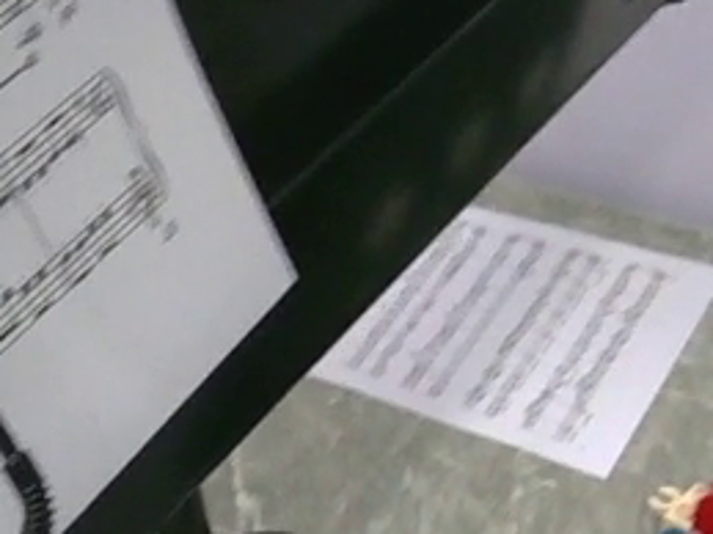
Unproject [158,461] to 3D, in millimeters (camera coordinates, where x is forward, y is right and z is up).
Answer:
(221, -37, -36)

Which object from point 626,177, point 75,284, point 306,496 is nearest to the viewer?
point 75,284

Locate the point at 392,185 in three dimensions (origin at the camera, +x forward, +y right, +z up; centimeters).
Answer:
(28.3, 0.7, 1.8)

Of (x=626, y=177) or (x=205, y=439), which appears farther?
(x=626, y=177)

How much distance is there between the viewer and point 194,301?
0.236 metres

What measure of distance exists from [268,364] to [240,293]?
1.6cm

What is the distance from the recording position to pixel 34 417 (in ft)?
0.665

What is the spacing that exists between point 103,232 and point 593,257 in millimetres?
737

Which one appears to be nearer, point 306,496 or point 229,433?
point 229,433

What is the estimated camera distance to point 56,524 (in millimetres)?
204

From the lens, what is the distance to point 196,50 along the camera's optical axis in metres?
0.237

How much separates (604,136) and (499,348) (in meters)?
0.215

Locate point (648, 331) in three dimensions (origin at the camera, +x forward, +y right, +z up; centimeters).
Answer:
(86.1, 18.8, -4.7)

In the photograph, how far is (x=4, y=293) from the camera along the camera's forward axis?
0.650 feet

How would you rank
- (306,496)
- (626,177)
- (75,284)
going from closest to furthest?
1. (75,284)
2. (306,496)
3. (626,177)

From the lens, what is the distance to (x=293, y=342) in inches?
9.79

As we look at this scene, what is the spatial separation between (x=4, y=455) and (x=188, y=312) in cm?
5.2

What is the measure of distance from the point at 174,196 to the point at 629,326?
0.671 meters

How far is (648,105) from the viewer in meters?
0.951

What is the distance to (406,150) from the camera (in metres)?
0.291

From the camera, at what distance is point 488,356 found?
85.2 centimetres

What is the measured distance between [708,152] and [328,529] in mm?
408
